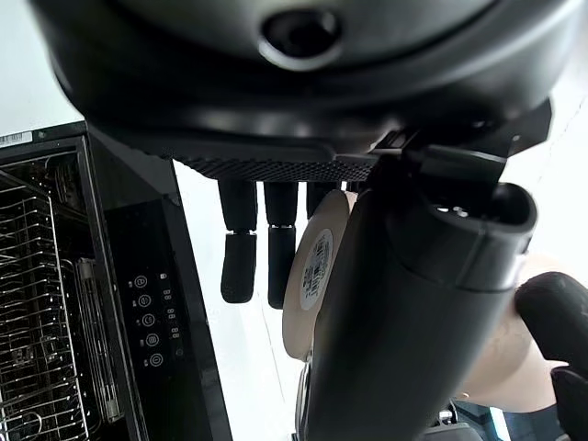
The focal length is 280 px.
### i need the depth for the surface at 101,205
about 14.8 inches

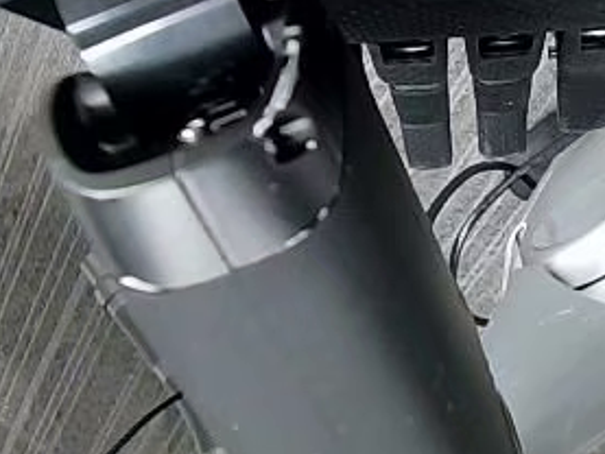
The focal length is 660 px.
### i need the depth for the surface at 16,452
about 41.4 inches

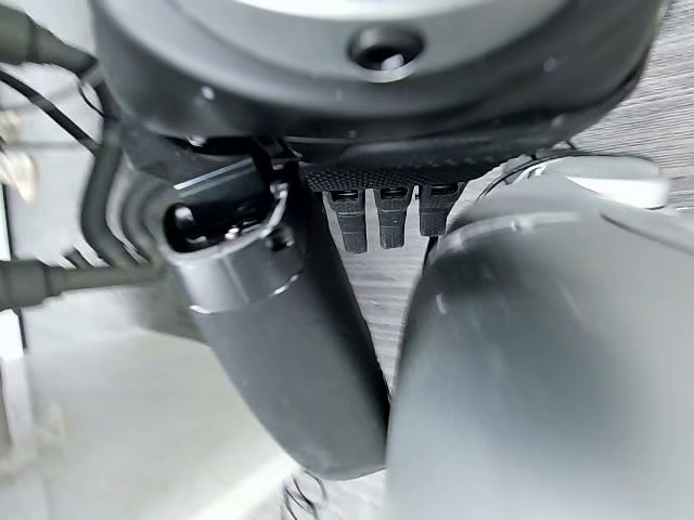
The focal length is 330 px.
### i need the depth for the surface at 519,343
about 3.7 inches

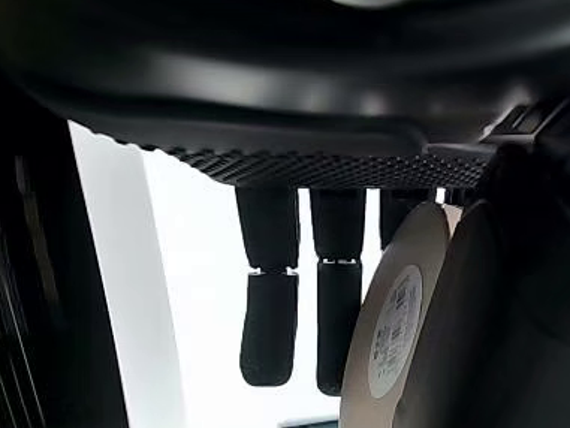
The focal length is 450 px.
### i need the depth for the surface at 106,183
about 12.7 inches

